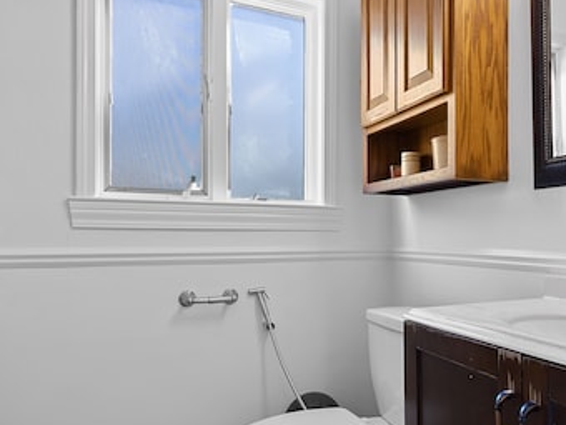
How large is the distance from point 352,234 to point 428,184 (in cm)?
57

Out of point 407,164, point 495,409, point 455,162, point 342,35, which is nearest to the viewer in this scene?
point 495,409

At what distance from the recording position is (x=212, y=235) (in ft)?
6.64

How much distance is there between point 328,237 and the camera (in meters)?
2.20

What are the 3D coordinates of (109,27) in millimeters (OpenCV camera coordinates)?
(-598, -654, 2035)

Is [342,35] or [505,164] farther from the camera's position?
[342,35]

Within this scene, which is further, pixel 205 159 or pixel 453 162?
pixel 205 159

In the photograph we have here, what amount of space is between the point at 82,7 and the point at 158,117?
42cm

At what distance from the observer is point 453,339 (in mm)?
1059

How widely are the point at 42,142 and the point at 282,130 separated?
87 cm

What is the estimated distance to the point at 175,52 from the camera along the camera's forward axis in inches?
83.5

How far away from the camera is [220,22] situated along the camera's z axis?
213cm

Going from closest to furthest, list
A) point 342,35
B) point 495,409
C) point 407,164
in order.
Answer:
point 495,409 → point 407,164 → point 342,35

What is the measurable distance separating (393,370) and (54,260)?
1149 mm

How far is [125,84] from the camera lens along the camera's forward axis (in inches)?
81.0

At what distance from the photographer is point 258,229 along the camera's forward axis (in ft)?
6.84

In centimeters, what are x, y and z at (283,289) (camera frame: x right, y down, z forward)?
(1, 30, 211)

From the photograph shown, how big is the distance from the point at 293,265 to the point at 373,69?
82 centimetres

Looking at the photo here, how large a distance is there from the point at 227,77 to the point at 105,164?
0.55 m

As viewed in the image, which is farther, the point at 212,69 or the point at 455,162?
the point at 212,69

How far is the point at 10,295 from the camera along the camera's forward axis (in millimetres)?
1799

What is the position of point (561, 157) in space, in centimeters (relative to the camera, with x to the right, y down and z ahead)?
(77, -15, 137)

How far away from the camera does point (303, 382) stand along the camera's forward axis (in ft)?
6.98
